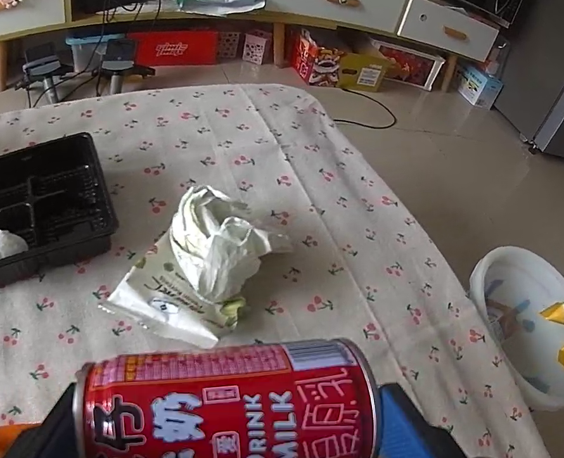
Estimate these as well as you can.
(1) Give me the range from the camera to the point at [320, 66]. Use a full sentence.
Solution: The camera is separated from the point at [320, 66] by 114.8cm.
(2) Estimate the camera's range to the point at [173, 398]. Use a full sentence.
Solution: Relative to the camera, the point at [173, 398] sits at a depth of 8.5cm.
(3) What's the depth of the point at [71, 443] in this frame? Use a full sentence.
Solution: The estimated depth of the point at [71, 443] from the camera is 7.5cm.
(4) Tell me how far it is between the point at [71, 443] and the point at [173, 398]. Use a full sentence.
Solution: In the real scene, the point at [71, 443] and the point at [173, 398] are separated by 2.9cm, point to point.
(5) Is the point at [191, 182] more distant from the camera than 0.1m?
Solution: yes
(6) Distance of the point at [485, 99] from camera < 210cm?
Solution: yes
